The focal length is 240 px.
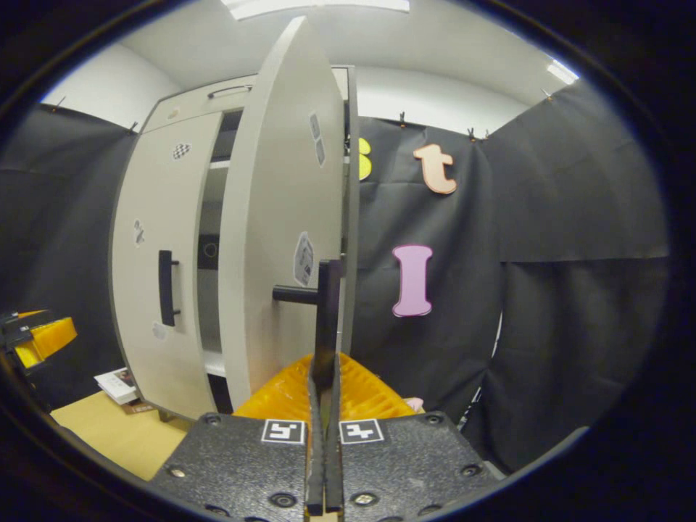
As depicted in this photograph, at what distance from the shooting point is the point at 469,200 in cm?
50.7

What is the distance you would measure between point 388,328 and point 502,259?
0.359 metres

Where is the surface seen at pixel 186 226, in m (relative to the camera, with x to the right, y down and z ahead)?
(-0.157, -0.040, 0.186)

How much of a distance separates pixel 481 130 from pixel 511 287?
0.532 m

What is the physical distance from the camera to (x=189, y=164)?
0.610 feet

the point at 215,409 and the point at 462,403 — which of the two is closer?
the point at 215,409

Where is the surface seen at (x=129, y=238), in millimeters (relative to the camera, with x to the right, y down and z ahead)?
(-253, -34, 180)

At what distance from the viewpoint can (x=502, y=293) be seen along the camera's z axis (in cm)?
52.2

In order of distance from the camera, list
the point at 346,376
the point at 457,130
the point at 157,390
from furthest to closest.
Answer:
1. the point at 457,130
2. the point at 157,390
3. the point at 346,376

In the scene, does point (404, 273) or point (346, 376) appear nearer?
point (346, 376)

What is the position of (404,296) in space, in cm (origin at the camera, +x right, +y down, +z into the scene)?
(13.0, 9.0, 51.6)

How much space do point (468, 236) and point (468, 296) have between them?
16.7 centimetres

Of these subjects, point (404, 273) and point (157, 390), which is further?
point (404, 273)

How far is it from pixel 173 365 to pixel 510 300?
697mm

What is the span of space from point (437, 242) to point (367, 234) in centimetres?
16.6

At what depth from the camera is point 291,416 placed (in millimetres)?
76

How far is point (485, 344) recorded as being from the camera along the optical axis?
1.743 feet

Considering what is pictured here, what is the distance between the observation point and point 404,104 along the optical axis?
0.498 metres

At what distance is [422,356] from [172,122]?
72.9cm

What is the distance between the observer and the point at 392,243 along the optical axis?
509 mm

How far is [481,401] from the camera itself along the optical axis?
537 mm

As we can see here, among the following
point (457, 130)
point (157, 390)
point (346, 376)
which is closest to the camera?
point (346, 376)

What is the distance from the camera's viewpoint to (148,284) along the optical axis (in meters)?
0.178
